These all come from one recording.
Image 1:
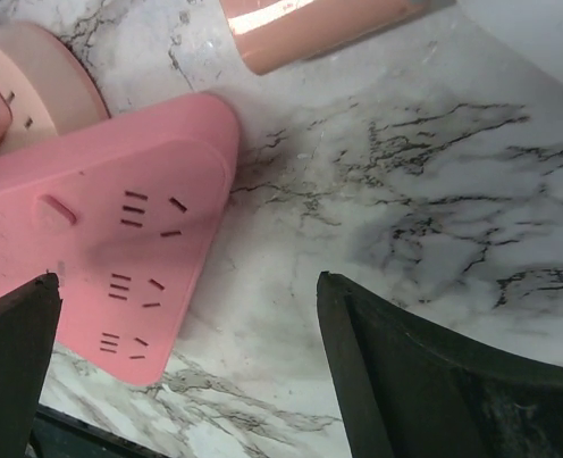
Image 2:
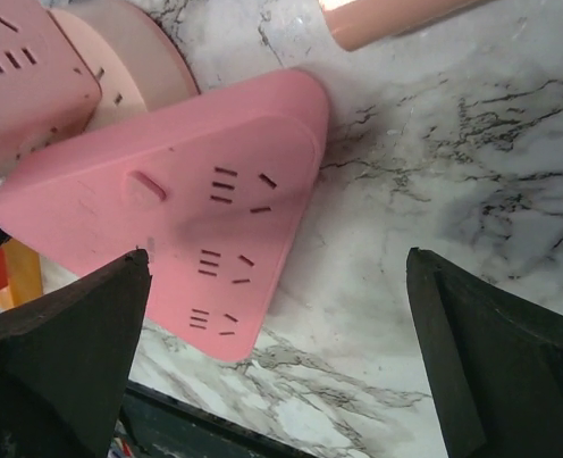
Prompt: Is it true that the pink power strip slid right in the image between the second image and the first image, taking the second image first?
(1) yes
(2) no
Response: (2) no

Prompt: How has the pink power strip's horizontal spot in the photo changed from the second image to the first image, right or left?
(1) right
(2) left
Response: (2) left

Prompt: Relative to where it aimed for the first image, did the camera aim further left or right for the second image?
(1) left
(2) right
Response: (1) left

